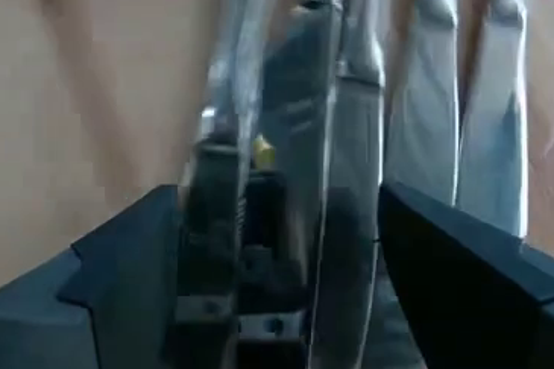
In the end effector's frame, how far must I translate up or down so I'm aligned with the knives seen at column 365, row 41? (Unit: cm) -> Up 3.0 centimeters
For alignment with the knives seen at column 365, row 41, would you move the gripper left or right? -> Right
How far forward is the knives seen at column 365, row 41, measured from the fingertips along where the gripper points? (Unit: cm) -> 3.2 centimeters
